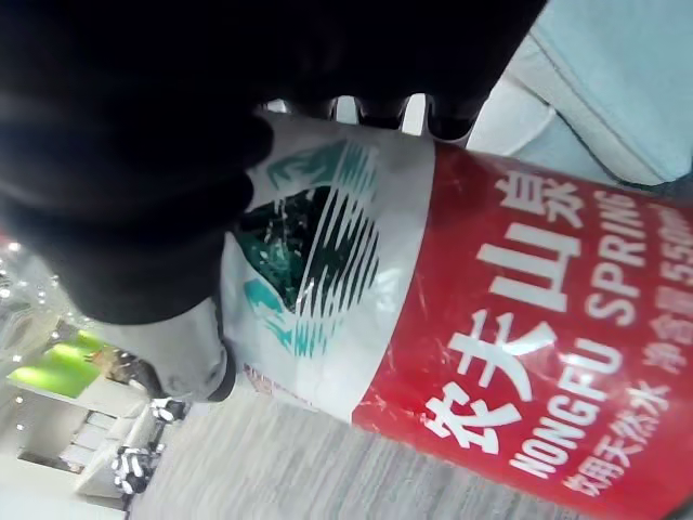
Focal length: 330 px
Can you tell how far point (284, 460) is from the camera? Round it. I'd estimate 121 cm.
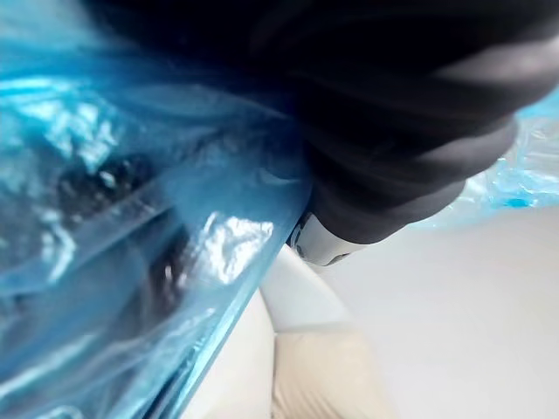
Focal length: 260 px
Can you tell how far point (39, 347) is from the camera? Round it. I'd estimate 10 cm.
